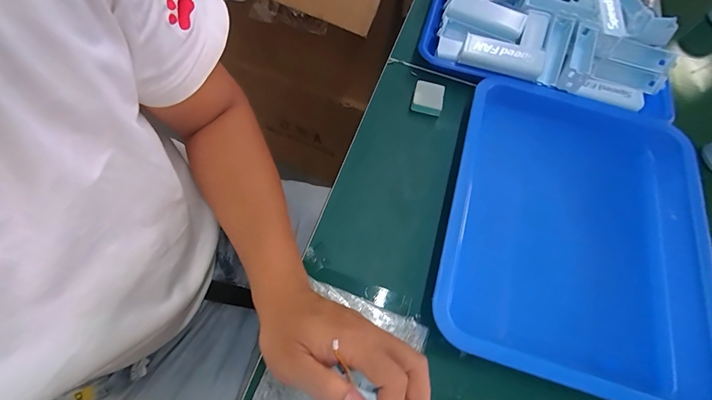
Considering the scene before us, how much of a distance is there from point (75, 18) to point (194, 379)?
0.40 m

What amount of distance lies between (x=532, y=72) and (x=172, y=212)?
17.63 inches

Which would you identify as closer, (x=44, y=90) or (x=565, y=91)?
(x=44, y=90)

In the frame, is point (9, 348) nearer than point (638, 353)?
Yes

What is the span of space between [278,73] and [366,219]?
66.1cm

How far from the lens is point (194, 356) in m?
0.43

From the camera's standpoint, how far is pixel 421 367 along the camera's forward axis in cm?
24.8

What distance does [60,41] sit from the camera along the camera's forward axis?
0.615ft

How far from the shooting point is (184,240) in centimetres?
35.8

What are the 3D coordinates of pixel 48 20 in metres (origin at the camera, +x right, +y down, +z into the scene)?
(-0.161, -0.094, 0.181)

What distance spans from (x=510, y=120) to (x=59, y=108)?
1.498 feet

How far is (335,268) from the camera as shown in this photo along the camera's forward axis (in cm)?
34.7

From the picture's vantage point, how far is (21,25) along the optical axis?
0.564 feet

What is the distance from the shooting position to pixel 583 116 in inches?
16.75

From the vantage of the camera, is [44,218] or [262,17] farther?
[262,17]

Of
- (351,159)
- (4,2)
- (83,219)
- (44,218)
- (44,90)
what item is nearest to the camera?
(4,2)

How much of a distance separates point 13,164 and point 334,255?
246 mm

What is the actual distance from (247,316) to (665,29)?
27.71 inches

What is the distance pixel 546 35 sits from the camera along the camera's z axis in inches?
19.85

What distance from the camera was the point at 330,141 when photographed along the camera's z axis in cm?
102.1

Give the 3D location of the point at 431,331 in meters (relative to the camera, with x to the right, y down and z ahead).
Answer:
(0.072, 0.126, 0.328)

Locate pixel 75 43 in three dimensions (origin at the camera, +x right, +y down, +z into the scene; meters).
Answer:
(-0.158, -0.089, 0.194)

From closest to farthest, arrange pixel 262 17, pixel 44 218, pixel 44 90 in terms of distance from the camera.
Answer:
pixel 44 90 < pixel 44 218 < pixel 262 17
